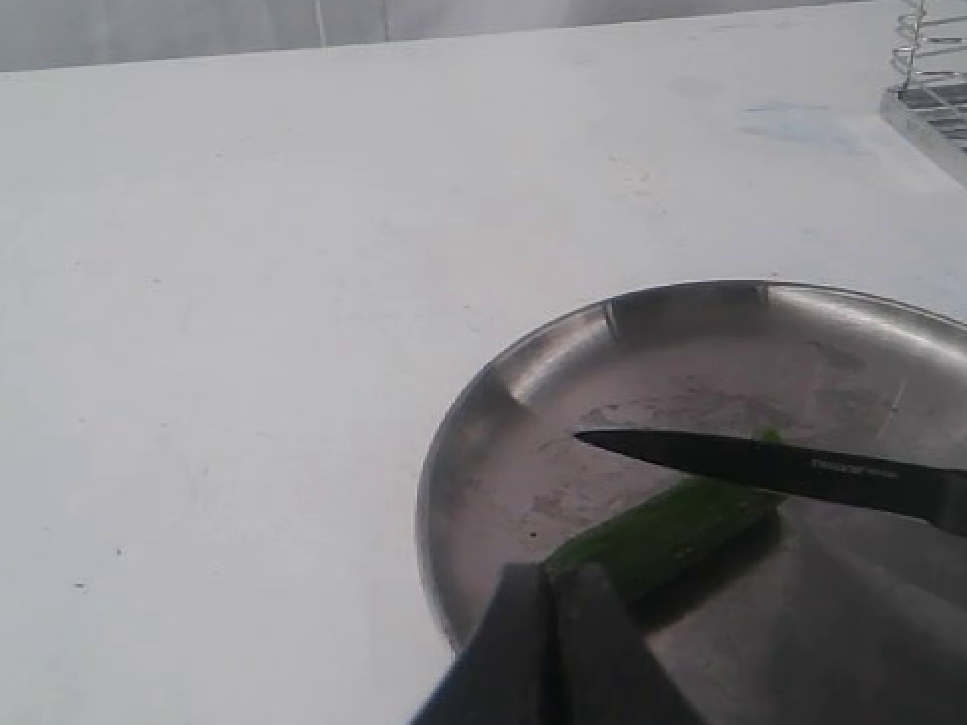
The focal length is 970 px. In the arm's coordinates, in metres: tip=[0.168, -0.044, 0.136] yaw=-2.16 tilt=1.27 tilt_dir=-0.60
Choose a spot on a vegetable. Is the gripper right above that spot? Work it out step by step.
Vegetable: at (672, 527)
Where the gripper would land: below the picture
Error right in the picture ≈ 0.045 m
Error up in the picture ≈ 0.131 m
Picture right, in the arm's axes = (cos(yaw), sin(yaw)) = (cos(-2.16), sin(-2.16)) = (-0.556, -0.831)
Picture up, in the arm's axes = (-sin(yaw), cos(yaw)) = (0.831, -0.556)
Move = error right × picture right + error up × picture up = 0.045 × (-0.556, -0.831) + 0.131 × (0.831, -0.556) = (0.084, -0.110) m
Goal = tip + move = (0.168, -0.044) + (0.084, -0.110) = (0.252, -0.154) m
Distance to move = √(0.084² + (-0.110)²) = 0.138 m
Lined up (within 0.02 m)? 0.138 ≥ 0.02, so no
